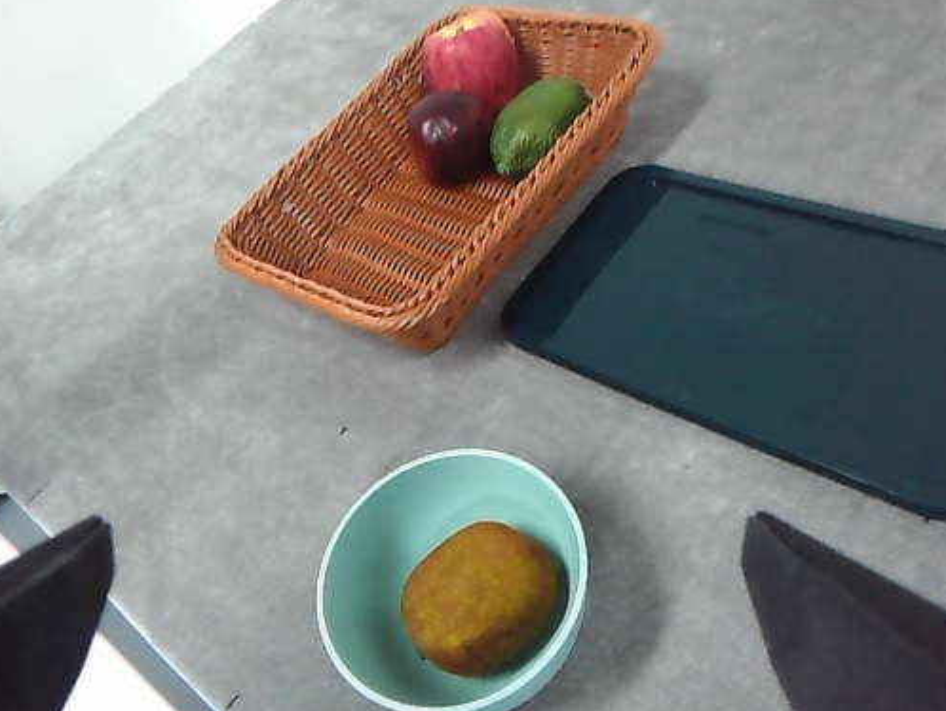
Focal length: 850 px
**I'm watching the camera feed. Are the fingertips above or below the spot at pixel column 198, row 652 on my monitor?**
In the photo, the fingertips are above the spot at pixel column 198, row 652.

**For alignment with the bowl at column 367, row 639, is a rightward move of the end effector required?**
No.

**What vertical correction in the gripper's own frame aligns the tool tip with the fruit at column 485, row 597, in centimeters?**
The gripper's vertical error to the fruit at column 485, row 597, expressed in its own frame, is 16.3 centimeters down.

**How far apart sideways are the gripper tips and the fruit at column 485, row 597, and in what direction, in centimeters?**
Around 2.4 centimeters to the right.

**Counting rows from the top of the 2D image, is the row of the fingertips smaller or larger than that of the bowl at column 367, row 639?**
The row number is smaller for the fingertips.

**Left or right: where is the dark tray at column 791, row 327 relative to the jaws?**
Right, judging by the image.

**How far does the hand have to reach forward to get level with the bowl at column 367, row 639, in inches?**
7.9 inches forward.

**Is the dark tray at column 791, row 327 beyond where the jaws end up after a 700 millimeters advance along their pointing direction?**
No.

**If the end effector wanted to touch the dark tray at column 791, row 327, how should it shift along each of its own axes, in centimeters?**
Move the gripper 19.1 centimeters to the right, 8.8 centimeters down and 31.8 centimeters forward.

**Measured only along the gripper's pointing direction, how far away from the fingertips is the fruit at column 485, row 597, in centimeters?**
19.4 centimeters along the approach axis.

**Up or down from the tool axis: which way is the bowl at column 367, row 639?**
In the gripper's frame, the vertical direction toward the bowl at column 367, row 639 is down.

